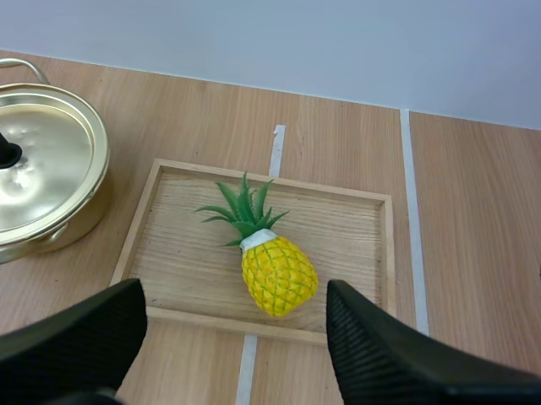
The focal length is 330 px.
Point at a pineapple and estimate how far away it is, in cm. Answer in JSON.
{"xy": [279, 273], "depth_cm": 26.6}
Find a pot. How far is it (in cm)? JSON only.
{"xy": [55, 183], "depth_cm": 28.0}
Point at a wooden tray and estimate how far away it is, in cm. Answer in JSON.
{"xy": [190, 276], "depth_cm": 31.5}
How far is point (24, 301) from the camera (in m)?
0.30
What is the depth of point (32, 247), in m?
0.25
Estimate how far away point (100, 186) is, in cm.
28.9
